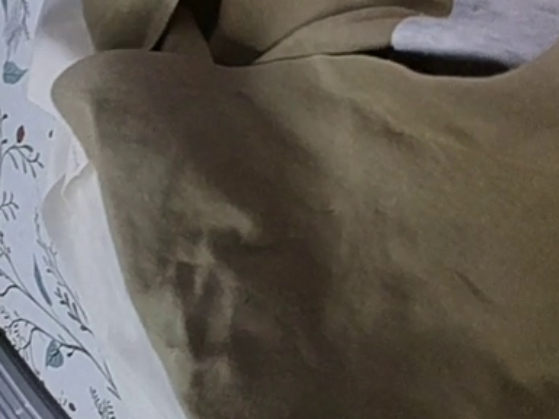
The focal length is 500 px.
The distance from the camera to point (x=350, y=129) comes out to 0.116 m.
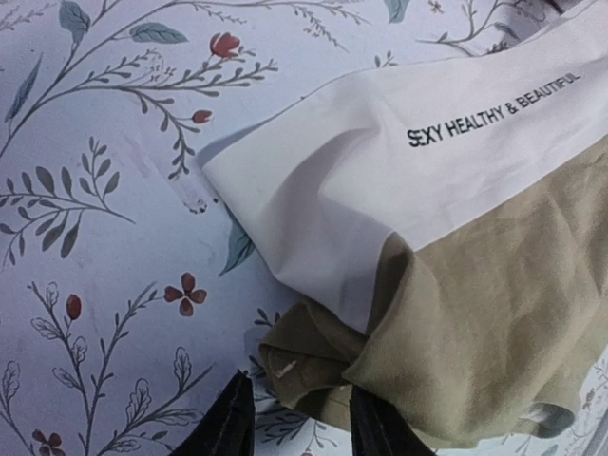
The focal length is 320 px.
The distance from the camera to point (x=128, y=156) comes out to 0.093 m.
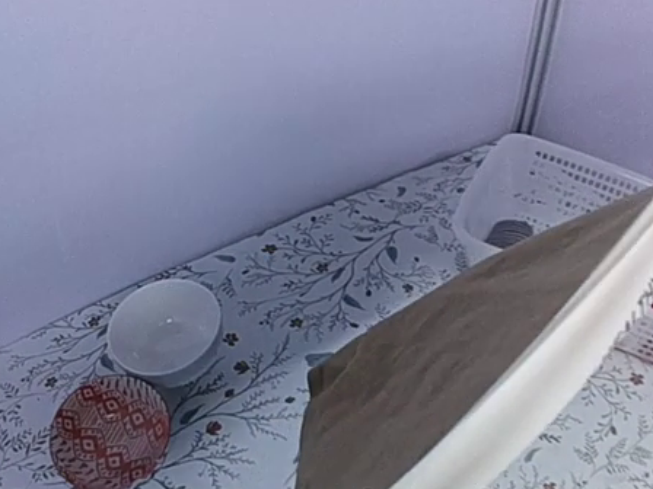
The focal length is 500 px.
The distance from the camera to point (x=123, y=136) comes out to 0.484 m.
